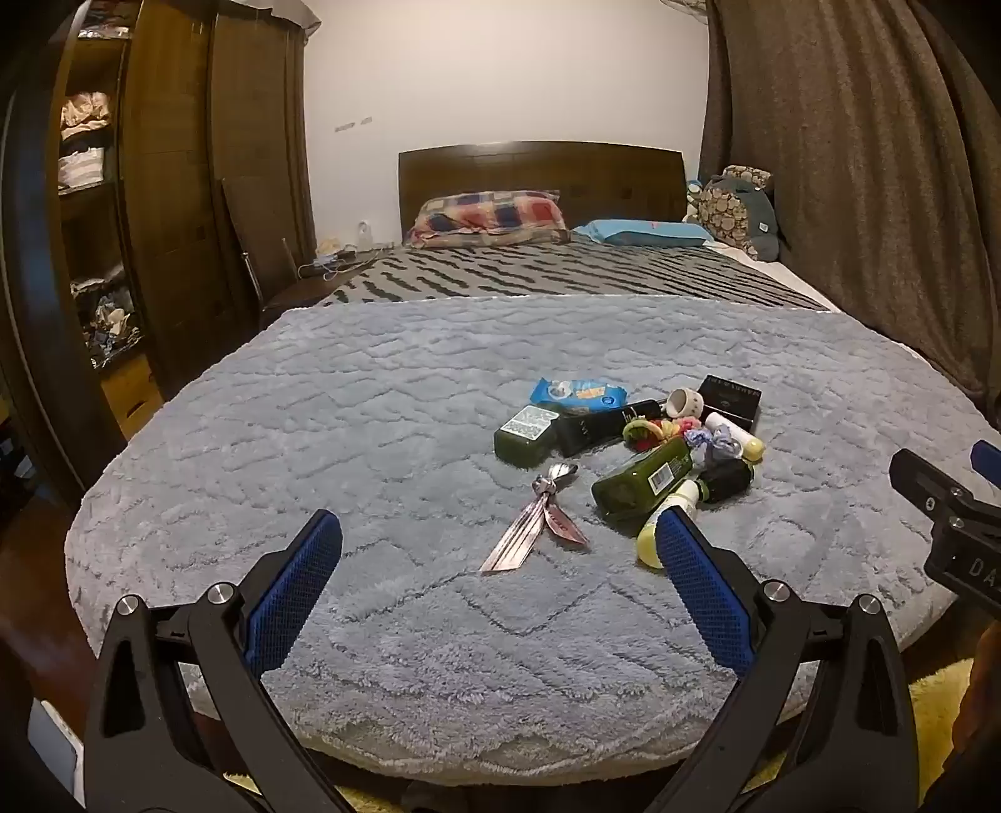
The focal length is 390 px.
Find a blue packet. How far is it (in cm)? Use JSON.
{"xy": [568, 396], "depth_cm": 39.8}
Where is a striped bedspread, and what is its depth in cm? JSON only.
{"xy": [589, 266], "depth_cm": 105.7}
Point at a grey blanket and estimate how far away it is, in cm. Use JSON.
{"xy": [571, 667], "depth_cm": 17.5}
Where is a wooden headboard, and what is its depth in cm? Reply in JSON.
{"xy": [599, 179], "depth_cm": 163.2}
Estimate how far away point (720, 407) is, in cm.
34.3
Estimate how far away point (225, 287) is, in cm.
119.0
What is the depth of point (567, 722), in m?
0.147
